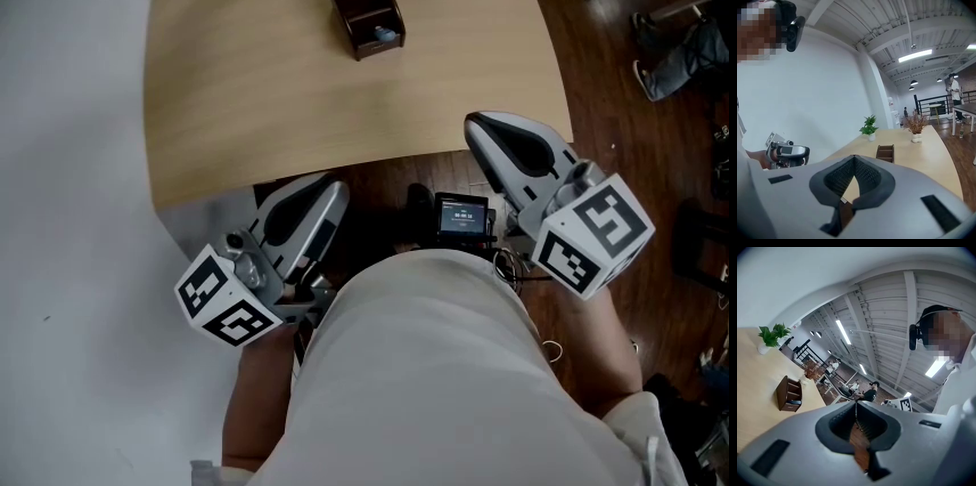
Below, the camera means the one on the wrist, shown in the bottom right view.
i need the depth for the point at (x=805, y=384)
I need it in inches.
Looks like 23.7 in.
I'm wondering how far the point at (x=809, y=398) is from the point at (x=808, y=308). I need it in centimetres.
It's about 132.8 cm.
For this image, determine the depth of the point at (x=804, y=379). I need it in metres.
0.572 m or so.
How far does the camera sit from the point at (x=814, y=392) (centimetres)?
It's about 63.9 cm away.
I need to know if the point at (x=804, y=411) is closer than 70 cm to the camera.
yes
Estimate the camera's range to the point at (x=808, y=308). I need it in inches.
It's 32.8 in away.
